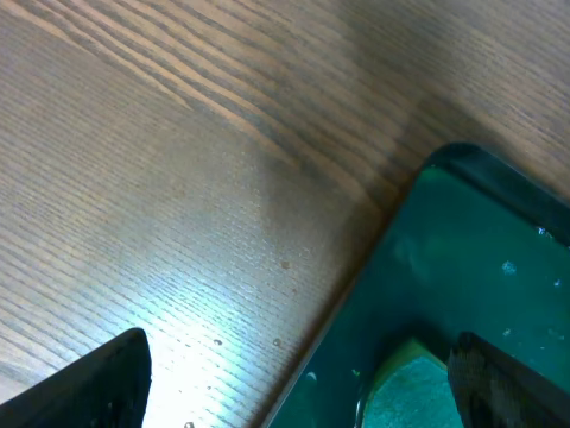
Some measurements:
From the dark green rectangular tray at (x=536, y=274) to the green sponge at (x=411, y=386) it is 0.116 metres.
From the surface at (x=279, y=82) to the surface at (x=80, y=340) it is 0.200 metres.
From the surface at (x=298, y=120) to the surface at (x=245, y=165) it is 0.045 metres.
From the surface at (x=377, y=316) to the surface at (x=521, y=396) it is 0.181 metres.
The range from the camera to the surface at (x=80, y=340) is 0.236 metres.
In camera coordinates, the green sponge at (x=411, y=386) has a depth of 0.214 metres.
